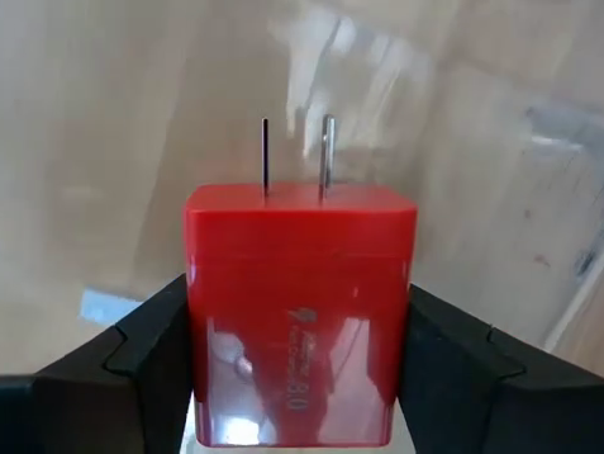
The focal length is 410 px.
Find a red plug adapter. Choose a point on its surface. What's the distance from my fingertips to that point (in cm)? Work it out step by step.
Where the fingertips would meet: at (288, 301), depth ≈ 11.0 cm
Red plug adapter: at (299, 249), depth ≈ 7.9 cm
Forward = object depth - fingertip depth = 7.9 - 11.0 = -3.1 cm
Right of the fingertips ≈ -0.1 cm
Down from the fingertips ≈ -1.5 cm
Distance = √(forward² + right² + down²) = √((-3.1)² + (-0.1)² + (-1.5)²) = 3.4 cm
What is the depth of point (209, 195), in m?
0.091
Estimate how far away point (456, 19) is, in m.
0.095
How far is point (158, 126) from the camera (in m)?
0.098
